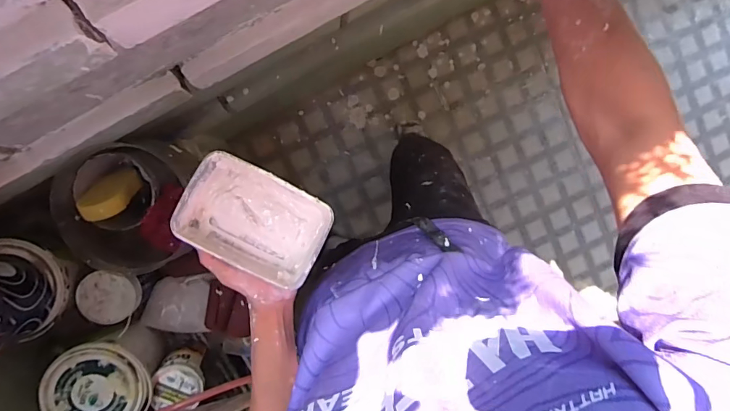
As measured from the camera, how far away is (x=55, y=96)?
23.26 inches

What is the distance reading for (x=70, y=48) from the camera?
1.432 ft

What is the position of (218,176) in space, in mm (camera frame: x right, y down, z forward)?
(-184, -36, 534)

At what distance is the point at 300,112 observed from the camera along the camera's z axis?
4.920 ft

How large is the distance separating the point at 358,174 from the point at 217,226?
1.022m

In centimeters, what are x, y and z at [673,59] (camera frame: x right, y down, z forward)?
(114.4, -54.3, 160.6)

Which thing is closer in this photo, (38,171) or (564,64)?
(564,64)

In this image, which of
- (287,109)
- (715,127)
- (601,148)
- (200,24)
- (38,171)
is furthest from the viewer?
(715,127)

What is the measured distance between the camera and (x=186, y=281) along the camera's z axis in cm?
90.0

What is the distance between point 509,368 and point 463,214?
40.0 cm

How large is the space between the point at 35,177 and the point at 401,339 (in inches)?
27.62

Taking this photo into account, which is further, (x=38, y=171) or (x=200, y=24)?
(x=38, y=171)

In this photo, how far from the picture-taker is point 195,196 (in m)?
0.525

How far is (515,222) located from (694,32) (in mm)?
981

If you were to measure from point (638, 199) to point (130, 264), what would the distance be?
874 mm

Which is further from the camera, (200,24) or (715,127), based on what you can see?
(715,127)

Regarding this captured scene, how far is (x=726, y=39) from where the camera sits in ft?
5.335

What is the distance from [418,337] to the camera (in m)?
0.375

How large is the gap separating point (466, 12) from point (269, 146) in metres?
0.833

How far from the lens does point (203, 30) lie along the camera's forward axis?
0.644 m

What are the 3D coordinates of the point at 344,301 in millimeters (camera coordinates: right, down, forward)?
(-25, 115, 506)

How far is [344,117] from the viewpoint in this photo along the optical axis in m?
1.508

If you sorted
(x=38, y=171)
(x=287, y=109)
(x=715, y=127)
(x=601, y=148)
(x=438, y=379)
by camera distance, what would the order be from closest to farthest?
(x=438, y=379), (x=601, y=148), (x=38, y=171), (x=287, y=109), (x=715, y=127)
